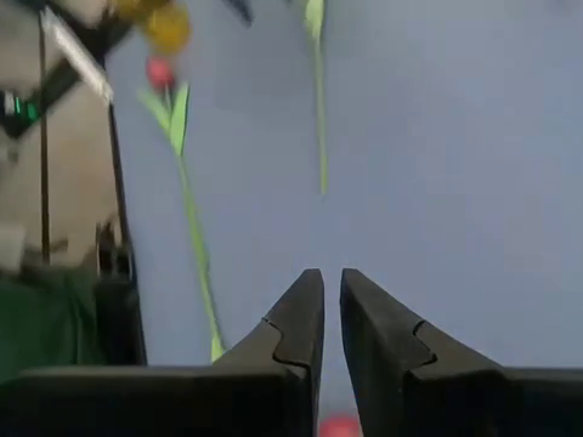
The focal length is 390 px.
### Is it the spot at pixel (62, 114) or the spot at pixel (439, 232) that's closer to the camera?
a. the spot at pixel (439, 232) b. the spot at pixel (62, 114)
a

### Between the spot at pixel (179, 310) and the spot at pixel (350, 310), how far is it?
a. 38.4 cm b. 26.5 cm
a

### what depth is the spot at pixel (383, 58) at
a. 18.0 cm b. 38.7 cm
b

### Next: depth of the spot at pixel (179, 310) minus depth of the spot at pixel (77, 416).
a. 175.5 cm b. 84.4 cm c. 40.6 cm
c

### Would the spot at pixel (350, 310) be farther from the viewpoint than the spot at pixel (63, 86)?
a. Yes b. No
b

